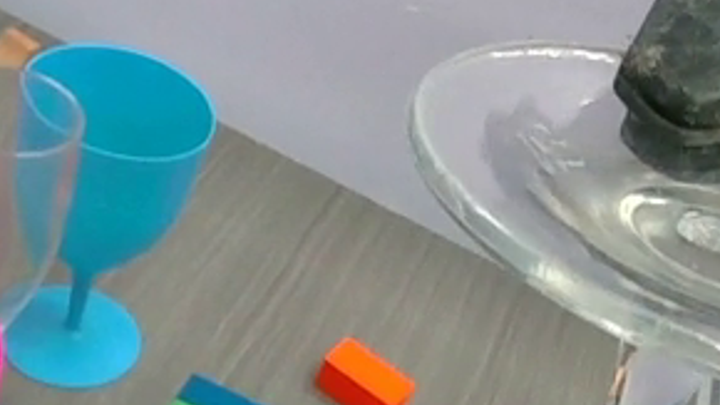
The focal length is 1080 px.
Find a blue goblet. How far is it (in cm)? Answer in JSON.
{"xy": [145, 103], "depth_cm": 52.4}
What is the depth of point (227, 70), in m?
0.79
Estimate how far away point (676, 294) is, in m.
0.10
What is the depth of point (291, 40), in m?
0.77
